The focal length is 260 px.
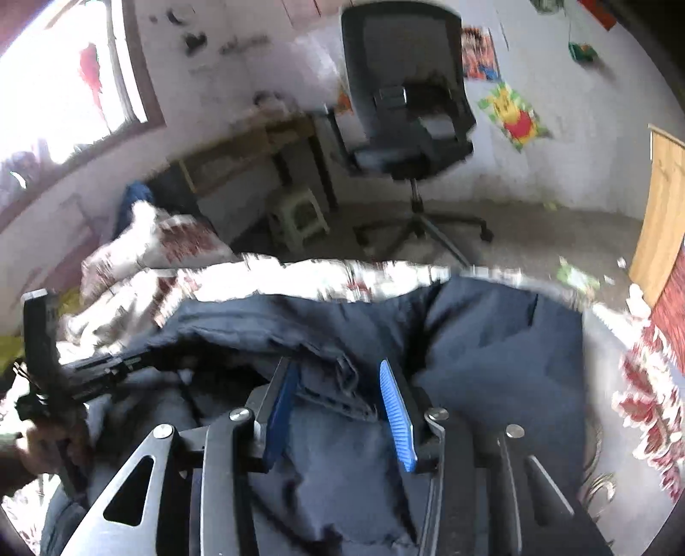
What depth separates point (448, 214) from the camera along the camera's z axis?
1031 mm

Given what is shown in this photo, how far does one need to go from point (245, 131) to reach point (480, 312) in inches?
44.39

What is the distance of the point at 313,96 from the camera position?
4.180ft

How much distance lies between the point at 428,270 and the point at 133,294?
1.806ft

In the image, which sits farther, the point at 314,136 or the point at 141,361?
the point at 314,136

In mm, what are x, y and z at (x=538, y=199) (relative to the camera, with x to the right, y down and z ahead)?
(1250, -609, 1211)

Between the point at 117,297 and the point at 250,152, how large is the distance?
858 millimetres

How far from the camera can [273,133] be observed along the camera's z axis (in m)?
1.078

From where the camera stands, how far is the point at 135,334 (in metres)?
0.381

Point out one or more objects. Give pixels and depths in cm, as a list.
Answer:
- jacket (492,342): 15.3 cm

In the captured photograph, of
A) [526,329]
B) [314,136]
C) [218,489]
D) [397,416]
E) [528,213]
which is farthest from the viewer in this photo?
[314,136]

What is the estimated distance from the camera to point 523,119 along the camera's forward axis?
0.942m

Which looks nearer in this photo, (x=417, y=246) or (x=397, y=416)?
(x=397, y=416)

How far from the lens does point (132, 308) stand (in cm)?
40.1

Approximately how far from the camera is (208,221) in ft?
2.294

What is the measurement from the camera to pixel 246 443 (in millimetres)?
67

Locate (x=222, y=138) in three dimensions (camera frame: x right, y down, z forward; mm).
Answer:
(-434, -588, 775)

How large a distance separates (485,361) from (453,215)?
105.8 cm
